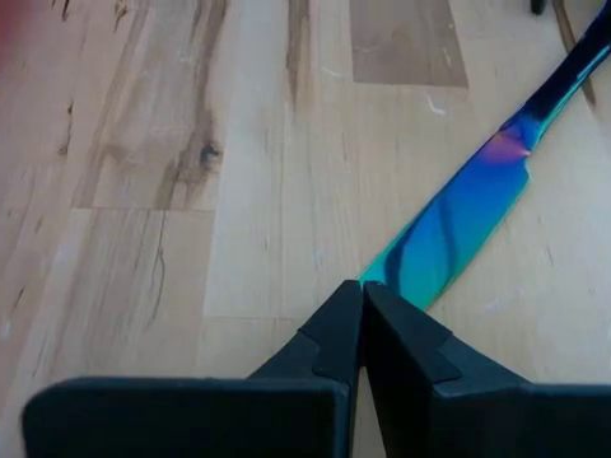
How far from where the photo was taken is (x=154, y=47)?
6.75 inches

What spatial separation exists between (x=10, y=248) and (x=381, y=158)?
122mm

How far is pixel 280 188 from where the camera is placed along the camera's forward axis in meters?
0.138

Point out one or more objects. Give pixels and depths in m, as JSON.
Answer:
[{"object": "blade", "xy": [457, 229], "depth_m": 0.128}]

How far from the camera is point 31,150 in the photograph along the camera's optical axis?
144mm

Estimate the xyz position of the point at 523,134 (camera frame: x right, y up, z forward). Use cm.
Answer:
(8.0, 3.5, 14.9)

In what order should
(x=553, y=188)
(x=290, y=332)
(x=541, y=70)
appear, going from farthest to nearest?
(x=541, y=70) → (x=553, y=188) → (x=290, y=332)

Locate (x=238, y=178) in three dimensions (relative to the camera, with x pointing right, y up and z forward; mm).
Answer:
(-23, 17, 140)

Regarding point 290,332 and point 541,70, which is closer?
point 290,332

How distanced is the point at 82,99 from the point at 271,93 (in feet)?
0.234

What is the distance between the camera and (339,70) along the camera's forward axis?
16.6cm

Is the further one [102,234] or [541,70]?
[541,70]

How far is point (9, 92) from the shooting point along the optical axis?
15.7 cm

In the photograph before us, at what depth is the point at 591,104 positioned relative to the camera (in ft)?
0.527

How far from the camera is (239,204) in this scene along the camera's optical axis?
13.6 centimetres

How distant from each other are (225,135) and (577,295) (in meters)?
0.126

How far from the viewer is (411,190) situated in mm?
139

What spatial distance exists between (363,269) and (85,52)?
143 millimetres
